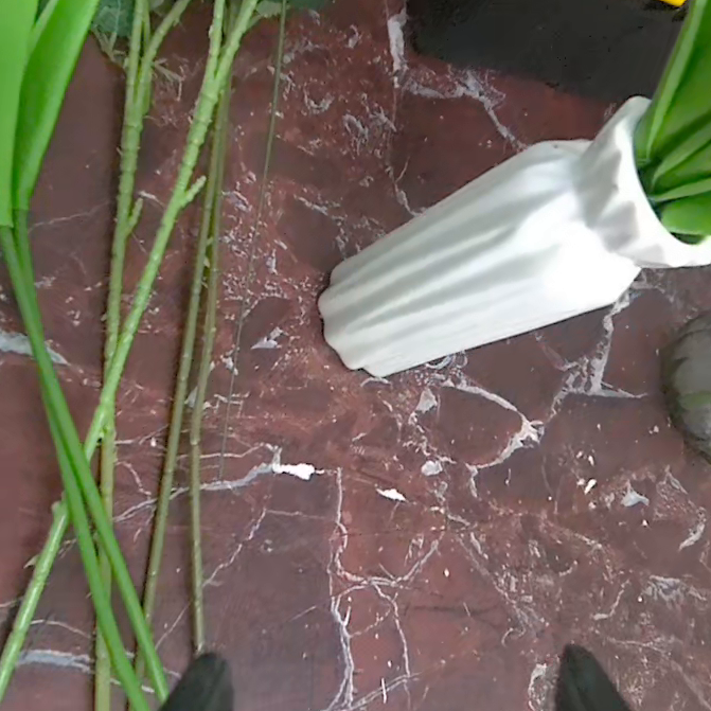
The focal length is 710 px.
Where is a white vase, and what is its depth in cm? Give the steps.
Position in the image: (536, 243)
Edge pixels: (470, 182), (537, 326)
Span in pixels = √((537 − 470)² + (326 − 182)²) = 159 px
Real span ≈ 5.6 cm
Distance = focal length × real span / span in pixels = 710 × 5.6 / 159 = 25.0 cm
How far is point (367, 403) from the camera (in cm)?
35.6
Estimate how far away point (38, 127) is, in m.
0.283
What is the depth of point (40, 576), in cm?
25.0
